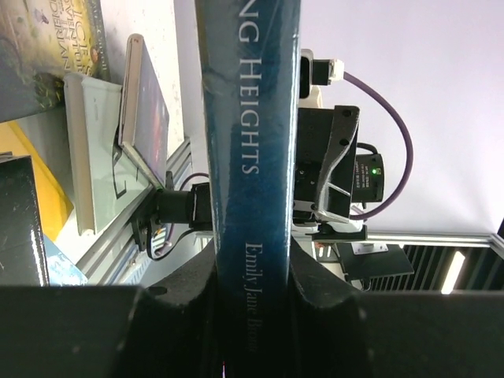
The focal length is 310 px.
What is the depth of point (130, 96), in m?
0.372
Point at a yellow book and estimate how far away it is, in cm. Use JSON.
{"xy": [55, 205], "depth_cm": 28.4}
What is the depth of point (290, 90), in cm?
6.7
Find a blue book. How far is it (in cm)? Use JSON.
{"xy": [249, 39], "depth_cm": 6.1}
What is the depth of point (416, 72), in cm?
74.6
